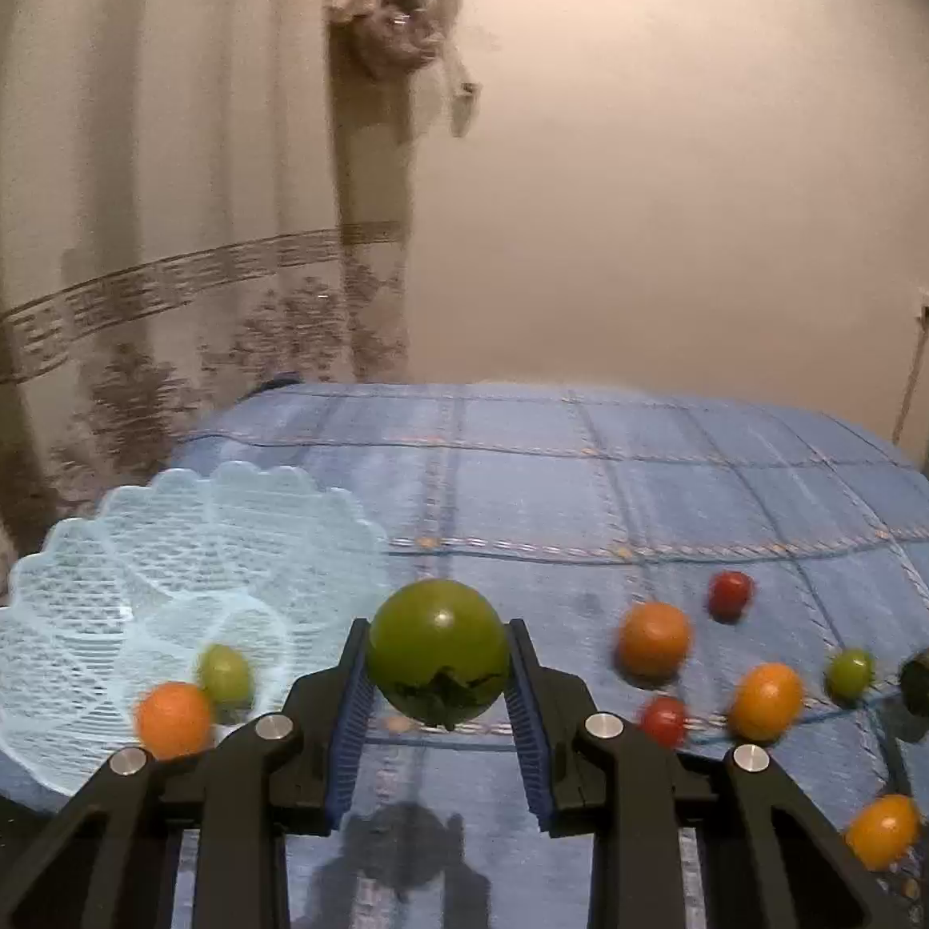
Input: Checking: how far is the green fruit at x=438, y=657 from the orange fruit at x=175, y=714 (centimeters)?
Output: Approximately 14 cm.
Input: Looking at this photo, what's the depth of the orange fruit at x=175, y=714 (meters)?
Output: Approximately 0.17 m.
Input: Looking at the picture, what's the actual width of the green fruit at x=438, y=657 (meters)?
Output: Approximately 0.03 m.
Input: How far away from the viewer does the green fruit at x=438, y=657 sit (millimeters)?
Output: Approximately 97 mm.
